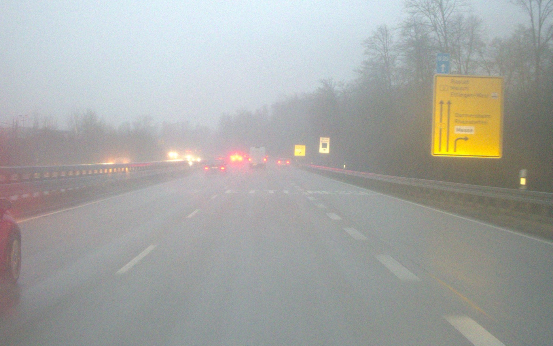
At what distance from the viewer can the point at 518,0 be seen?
1635 inches

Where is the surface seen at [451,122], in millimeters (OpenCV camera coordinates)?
(7584, -1998, 42324)

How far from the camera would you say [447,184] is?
4244cm

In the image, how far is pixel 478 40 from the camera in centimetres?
4205

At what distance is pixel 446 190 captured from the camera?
1671 inches

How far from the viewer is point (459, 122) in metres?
42.3

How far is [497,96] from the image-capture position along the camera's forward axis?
42.2 metres

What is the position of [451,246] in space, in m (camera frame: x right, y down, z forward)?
(7.57, 3.27, 42.35)

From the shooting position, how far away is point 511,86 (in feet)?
138

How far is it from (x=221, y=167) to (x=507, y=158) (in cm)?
3515

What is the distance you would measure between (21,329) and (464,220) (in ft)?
115

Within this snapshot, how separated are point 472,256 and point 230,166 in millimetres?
34624

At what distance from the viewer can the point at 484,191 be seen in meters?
42.3

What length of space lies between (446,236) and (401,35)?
28.9ft

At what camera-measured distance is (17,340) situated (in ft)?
26.6

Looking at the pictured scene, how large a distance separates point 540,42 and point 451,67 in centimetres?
380

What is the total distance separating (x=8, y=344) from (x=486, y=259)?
36.1 meters

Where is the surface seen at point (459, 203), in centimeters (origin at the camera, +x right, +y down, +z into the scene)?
(794, 146, 4240)
